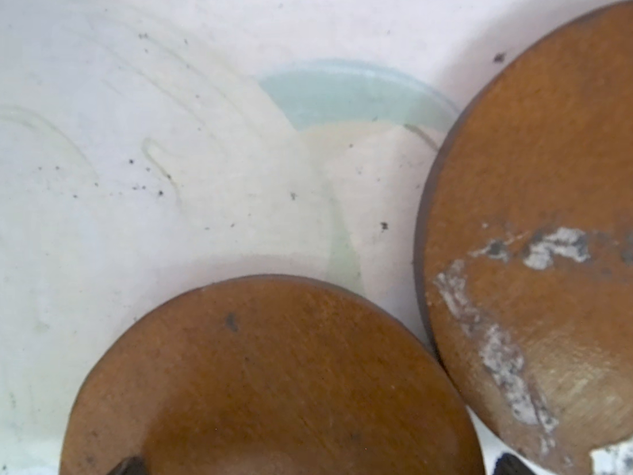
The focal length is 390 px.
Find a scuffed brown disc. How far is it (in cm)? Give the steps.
Location: (295, 420)
Opposite edges: (63, 447), (478, 447)
Span in the image = 478 - 63 = 415 px
Actual span ~ 10.4 cm
Distance from the camera = focal length * actual span / span in the image = 390 * 10.4 / 415 = 9.8 cm
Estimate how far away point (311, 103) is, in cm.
10.0
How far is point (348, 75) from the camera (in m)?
0.099
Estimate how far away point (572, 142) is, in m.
0.089
